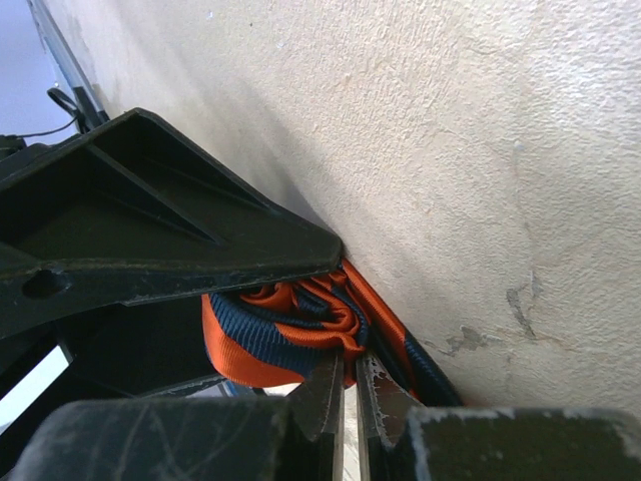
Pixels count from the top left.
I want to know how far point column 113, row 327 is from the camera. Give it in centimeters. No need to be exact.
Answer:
18 centimeters
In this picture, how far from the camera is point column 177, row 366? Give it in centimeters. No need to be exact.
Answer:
17 centimeters
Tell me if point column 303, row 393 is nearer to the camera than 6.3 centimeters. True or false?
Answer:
false
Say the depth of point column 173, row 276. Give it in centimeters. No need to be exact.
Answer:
12 centimeters
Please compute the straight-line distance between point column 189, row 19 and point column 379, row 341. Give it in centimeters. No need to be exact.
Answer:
16 centimeters
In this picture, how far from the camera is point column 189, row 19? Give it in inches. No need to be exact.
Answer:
7 inches
